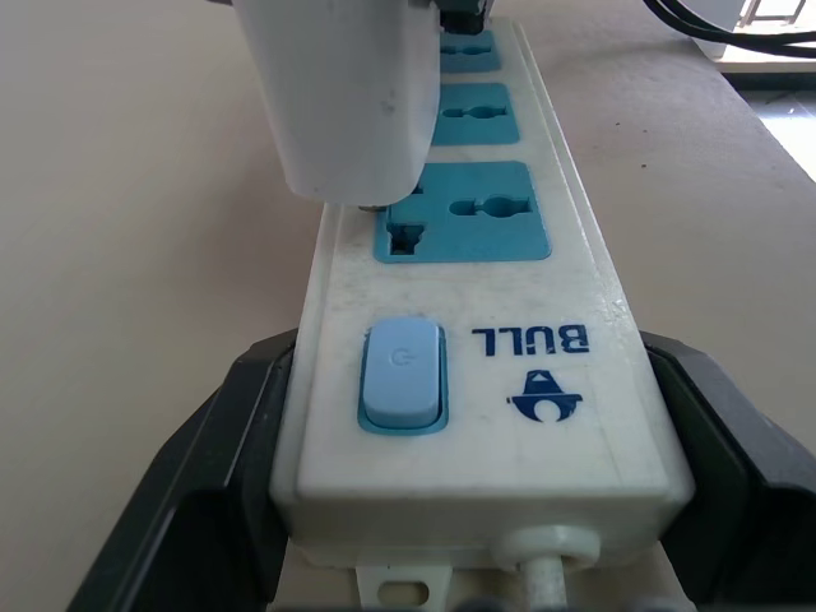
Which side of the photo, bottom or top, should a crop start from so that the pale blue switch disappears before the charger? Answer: Bottom
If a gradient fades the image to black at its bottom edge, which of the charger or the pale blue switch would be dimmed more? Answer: The pale blue switch
